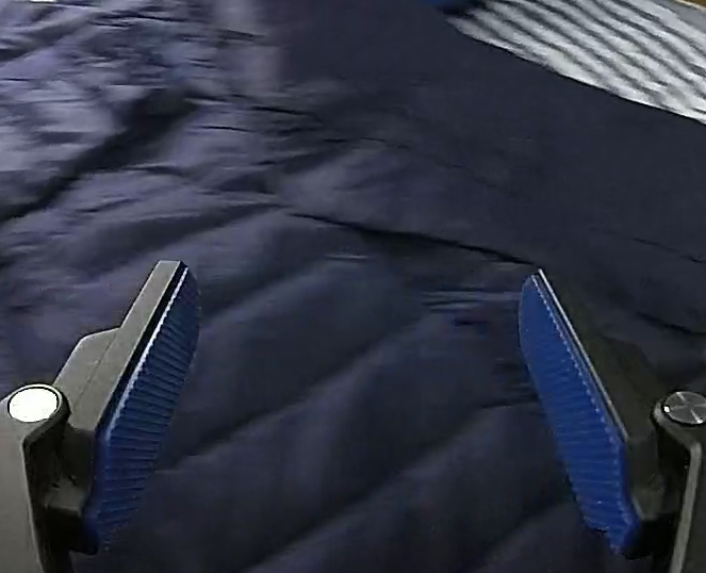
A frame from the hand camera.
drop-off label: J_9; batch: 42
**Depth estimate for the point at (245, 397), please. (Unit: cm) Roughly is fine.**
29

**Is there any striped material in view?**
Yes, there is striped material in the top right corner.

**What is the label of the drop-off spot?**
The drop-off label is J_9.

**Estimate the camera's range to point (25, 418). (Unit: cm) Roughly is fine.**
8

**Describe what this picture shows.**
An open gripper with blue ridged pads is held over wrinkled, dark navy quilted fabric, with a grey and white striped material at the top right.

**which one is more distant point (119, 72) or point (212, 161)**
point (119, 72)

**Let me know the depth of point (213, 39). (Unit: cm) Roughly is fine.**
47

